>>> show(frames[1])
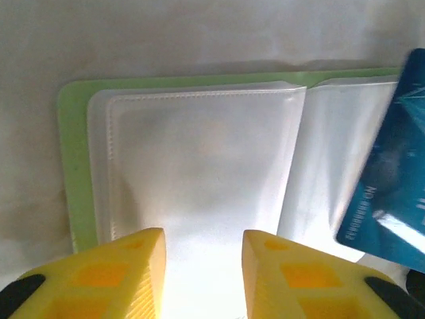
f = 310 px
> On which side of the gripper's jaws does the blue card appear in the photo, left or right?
right
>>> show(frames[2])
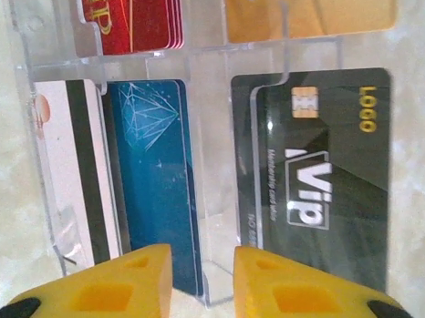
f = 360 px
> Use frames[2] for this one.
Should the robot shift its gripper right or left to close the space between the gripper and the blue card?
left
